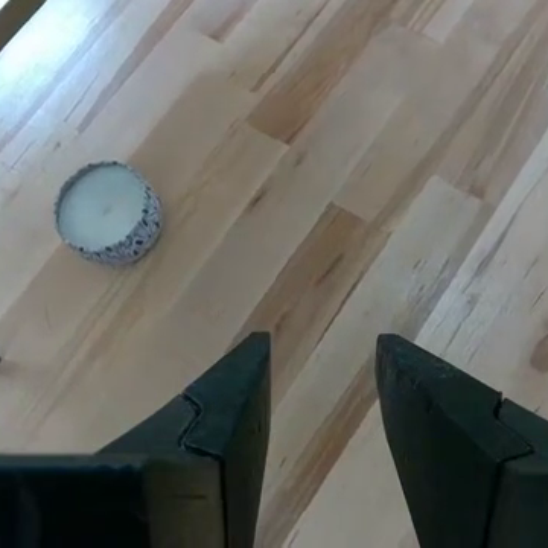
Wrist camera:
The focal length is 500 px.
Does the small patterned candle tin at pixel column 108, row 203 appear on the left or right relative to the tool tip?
Left
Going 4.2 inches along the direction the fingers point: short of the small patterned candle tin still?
Yes
